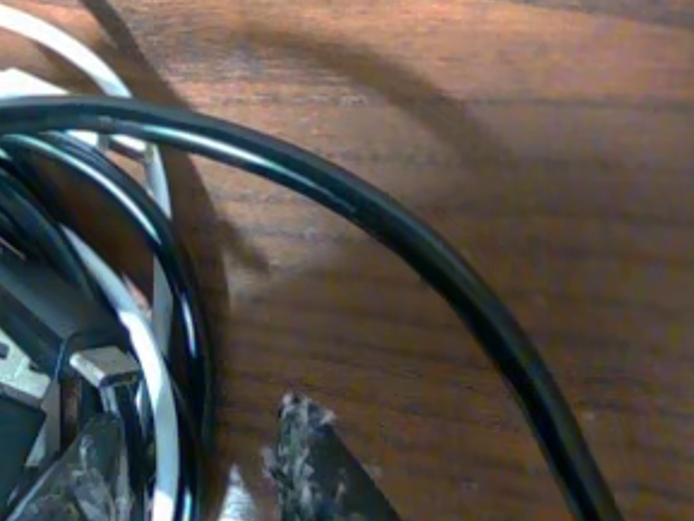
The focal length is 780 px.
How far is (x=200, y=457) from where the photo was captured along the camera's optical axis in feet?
0.360

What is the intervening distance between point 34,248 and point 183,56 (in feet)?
0.124

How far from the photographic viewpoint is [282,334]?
114 mm

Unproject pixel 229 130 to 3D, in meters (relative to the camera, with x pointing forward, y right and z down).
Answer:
(0.102, -0.016, -0.017)

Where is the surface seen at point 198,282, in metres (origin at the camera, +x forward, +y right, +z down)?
(0.116, -0.023, 0.003)

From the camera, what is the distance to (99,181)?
0.352ft

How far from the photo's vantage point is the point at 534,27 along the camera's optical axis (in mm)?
110

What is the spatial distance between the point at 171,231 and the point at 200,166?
13 mm

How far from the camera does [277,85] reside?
11.6 centimetres

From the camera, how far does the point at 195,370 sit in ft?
0.361

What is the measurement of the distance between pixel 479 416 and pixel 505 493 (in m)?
0.010

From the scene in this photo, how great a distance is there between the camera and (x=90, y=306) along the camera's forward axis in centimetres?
10.6

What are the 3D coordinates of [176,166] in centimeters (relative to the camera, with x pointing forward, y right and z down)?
(11.7, -2.6, -1.4)

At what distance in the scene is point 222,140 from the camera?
0.102m

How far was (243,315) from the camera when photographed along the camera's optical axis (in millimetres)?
115

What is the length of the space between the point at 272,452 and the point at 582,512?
4.0cm

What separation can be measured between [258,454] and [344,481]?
3.9cm

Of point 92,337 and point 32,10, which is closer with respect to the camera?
point 92,337

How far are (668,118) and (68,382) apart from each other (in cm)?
8.6
